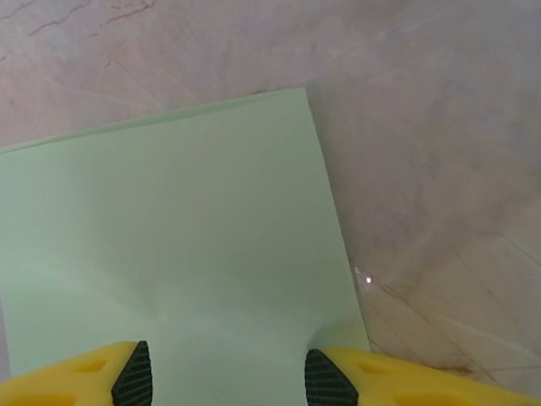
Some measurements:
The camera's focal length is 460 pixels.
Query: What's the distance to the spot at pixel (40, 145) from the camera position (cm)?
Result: Approx. 9.3 centimetres.
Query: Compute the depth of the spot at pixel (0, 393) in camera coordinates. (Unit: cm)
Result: Approx. 6.5 centimetres.
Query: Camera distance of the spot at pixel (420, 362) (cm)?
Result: Approx. 8.4 centimetres.
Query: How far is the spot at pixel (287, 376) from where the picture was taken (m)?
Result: Approx. 0.097 metres.
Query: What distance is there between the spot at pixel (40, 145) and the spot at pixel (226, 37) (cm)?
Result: Approx. 5.0 centimetres.
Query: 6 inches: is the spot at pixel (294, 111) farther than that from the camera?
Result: No.
